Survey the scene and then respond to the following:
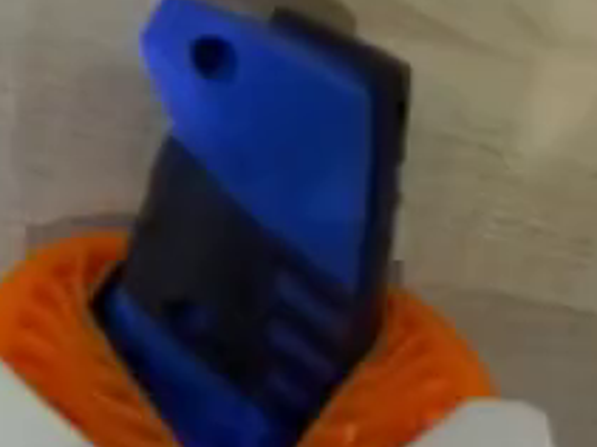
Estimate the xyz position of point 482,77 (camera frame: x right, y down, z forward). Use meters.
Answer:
(0.034, -0.027, 0.196)

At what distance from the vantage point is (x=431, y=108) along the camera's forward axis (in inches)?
7.73

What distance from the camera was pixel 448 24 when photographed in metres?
0.192

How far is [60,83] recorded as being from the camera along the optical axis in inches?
7.23

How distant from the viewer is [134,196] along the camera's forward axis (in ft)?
0.633

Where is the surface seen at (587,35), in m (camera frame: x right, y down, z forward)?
(0.053, -0.035, 0.197)

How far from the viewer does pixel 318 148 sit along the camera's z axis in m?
0.173

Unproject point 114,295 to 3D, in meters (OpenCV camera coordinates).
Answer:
(-0.032, 0.012, 0.176)

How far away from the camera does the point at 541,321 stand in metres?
0.215

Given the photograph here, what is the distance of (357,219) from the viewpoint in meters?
0.175

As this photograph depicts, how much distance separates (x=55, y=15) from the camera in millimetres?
180

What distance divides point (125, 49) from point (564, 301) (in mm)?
101

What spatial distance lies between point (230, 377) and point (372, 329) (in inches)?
1.00

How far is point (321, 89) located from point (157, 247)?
0.038 metres

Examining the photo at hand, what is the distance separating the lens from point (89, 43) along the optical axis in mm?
182
